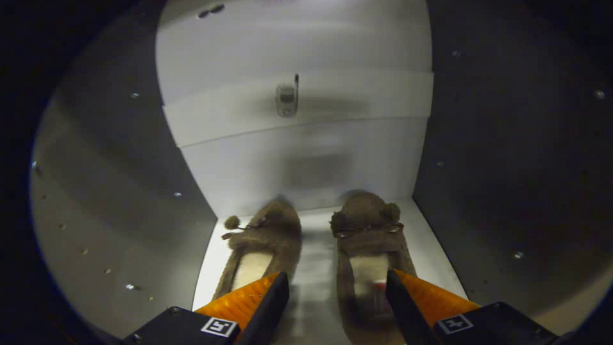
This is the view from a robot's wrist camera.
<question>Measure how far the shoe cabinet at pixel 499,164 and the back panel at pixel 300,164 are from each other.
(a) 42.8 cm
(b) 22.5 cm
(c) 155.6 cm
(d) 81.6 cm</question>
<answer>b</answer>
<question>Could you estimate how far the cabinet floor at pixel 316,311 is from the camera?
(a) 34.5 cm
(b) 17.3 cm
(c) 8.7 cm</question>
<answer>b</answer>
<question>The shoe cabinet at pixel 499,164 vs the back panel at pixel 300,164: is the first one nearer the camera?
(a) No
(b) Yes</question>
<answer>b</answer>
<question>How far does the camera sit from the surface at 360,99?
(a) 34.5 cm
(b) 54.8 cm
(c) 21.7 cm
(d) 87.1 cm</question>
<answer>c</answer>
